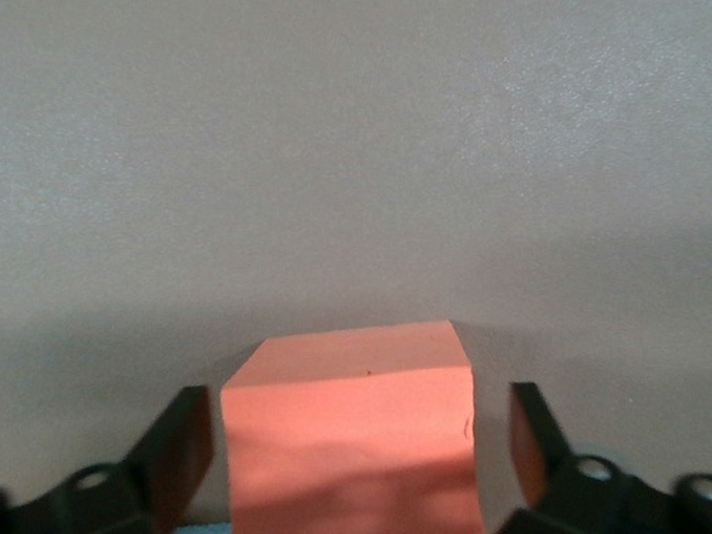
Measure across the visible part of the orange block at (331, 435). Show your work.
Actual size ≈ 5.7 cm
Endpoints: (227, 443), (471, 426)
Size in the image = √((471 - 227)² + (443 - 426)²) = 245 px
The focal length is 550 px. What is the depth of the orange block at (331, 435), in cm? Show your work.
Distance = focal length · actual size / size in the image = 550 · 5.7 / 245 = 12.8 cm
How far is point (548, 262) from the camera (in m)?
0.190
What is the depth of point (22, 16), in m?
0.192
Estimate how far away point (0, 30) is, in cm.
19.1
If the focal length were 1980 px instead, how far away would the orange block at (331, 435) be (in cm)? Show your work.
Distance = focal length · actual size / size in the image = 1980 · 5.7 / 245 = 46.1 cm
